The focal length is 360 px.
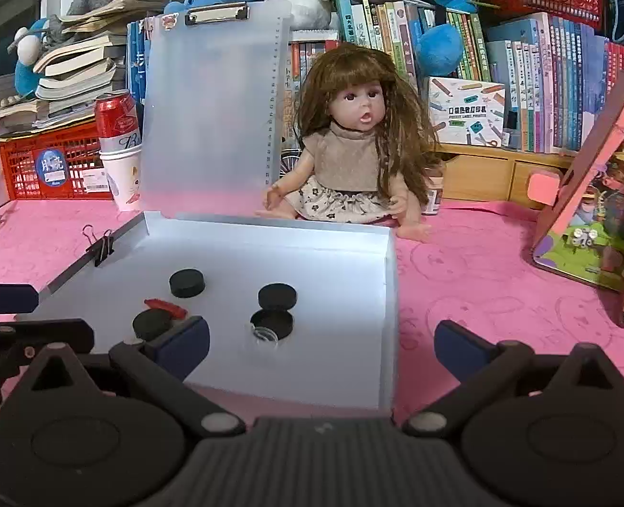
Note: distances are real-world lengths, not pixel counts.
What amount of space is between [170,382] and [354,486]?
0.05 metres

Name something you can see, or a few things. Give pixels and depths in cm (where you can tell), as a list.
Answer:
- black binder clip (100, 245): 33.0 cm
- open grey box (388, 293)

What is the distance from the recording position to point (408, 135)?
40.5 centimetres

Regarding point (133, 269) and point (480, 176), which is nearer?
point (133, 269)

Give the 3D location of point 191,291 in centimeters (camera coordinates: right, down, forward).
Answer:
(-10.9, 3.5, 30.7)

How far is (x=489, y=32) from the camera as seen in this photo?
0.45 meters

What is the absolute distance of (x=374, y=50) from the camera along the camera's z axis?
1.189 feet

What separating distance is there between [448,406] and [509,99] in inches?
20.56

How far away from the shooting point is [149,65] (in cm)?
45.2

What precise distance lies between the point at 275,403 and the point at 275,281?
161 mm

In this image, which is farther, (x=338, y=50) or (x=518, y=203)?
(x=518, y=203)

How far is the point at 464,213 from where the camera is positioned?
47.4 cm

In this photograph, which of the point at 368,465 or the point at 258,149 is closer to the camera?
the point at 368,465

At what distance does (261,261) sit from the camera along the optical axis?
360 mm

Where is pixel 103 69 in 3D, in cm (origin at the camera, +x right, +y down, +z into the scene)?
(-33.7, -28.8, 44.1)

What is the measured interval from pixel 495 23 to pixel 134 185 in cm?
65.7

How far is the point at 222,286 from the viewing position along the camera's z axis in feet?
1.06

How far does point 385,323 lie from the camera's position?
0.27m
